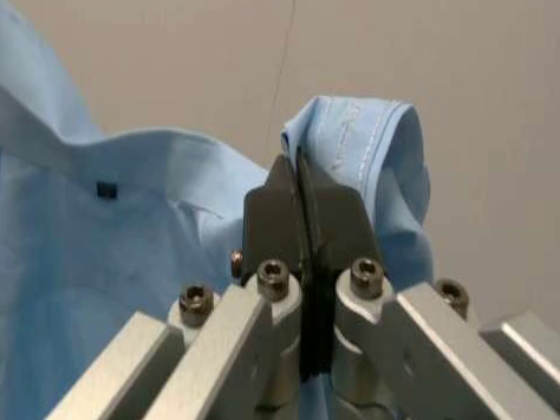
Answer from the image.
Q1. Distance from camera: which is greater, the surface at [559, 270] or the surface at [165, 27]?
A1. The surface at [165, 27].

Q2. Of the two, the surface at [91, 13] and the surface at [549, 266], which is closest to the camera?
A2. The surface at [549, 266].

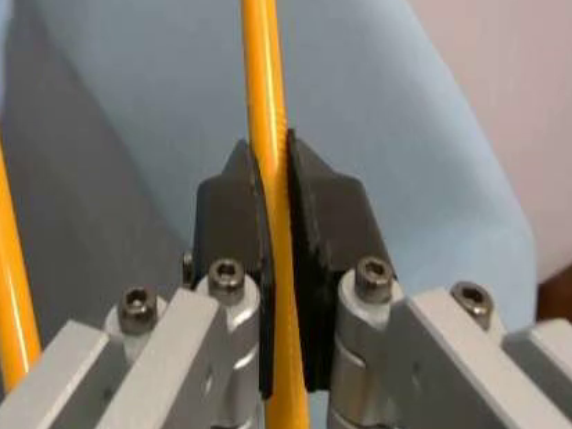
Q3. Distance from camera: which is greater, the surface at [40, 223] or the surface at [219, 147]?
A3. The surface at [219, 147].

